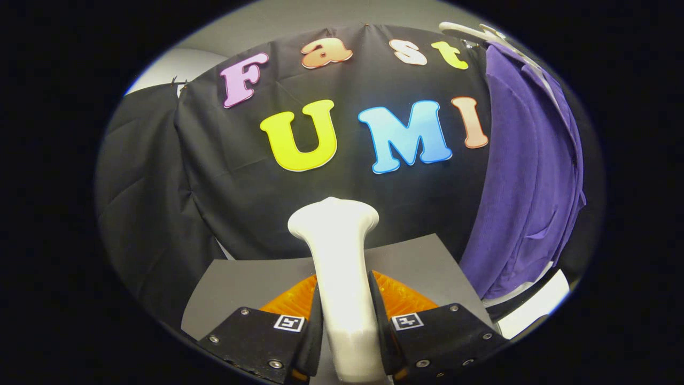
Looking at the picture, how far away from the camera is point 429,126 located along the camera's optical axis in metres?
0.647

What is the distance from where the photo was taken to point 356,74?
1.906 feet

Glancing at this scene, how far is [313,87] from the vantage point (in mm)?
598

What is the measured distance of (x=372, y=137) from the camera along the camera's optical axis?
687 millimetres

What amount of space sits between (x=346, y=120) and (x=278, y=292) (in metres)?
0.709

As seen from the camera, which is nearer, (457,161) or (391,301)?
(391,301)

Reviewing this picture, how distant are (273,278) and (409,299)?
0.287 meters

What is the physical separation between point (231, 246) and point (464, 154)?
4.180 ft

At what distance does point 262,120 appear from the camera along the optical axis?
609 mm

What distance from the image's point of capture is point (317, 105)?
0.630 metres

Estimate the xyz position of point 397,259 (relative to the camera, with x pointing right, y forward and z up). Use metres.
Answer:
(0.090, 0.286, -0.123)

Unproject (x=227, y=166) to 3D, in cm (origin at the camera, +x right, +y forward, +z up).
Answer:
(-52.7, 63.4, 16.6)

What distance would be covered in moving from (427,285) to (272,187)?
2.270 ft

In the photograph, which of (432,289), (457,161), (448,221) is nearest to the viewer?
(432,289)

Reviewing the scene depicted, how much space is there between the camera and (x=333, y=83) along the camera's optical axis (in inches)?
23.51

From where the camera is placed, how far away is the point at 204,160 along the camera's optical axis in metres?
0.587

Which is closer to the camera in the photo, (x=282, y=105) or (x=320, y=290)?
(x=320, y=290)

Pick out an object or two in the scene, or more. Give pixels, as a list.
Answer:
- steamer (336, 267)
